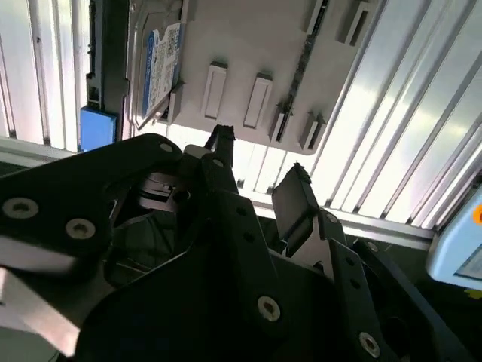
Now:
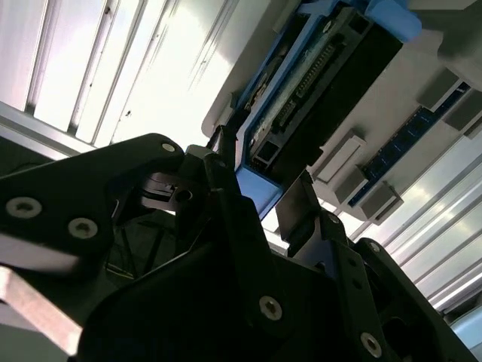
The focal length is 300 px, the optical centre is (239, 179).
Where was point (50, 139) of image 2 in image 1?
[35, 154]
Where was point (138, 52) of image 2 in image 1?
[68, 65]
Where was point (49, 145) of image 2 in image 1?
[35, 159]
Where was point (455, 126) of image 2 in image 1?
[342, 40]
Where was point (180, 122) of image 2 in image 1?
hidden
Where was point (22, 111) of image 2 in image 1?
[6, 136]
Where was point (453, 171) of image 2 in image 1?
[375, 84]
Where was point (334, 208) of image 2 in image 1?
[279, 150]
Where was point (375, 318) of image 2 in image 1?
on the gripper
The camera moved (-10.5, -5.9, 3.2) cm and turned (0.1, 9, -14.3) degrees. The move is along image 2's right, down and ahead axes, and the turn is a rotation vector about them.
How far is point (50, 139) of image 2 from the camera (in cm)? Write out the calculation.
In image 1: (35, 154)
Lens distortion: small
Corrected for the turn = (35, 154) rotated by (-0.1, -9, 14.3) degrees = (-27, 89)
Shift in x = -27 - 50 = -77 px
Pixels from centre = -27 - 239 = -266 px
Depth = (focal length * move right - pixels from centre * move ahead) / shift = (300 * (-10.5) - (-266) * 3.2) / (-77) = (-3150 - (-851.2)) / (-77) = -2298.8 / (-77) = 29.9 cm
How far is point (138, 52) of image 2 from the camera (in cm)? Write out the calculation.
In image 1: (68, 65)
Lens distortion: small
Corrected for the turn = (68, 65) rotated by (-0.1, -9, 14.3) degrees = (38, 5)
Shift in x = 38 - 138 = -100 px
Pixels from centre = 38 - 239 = -201 px
Depth = (focal length * move right - pixels from centre * move ahead) / shift = (300 * (-10.5) - (-201) * 3.2) / (-100) = (-3150 - (-643.2)) / (-100) = -2506.8 / (-100) = 25.1 cm
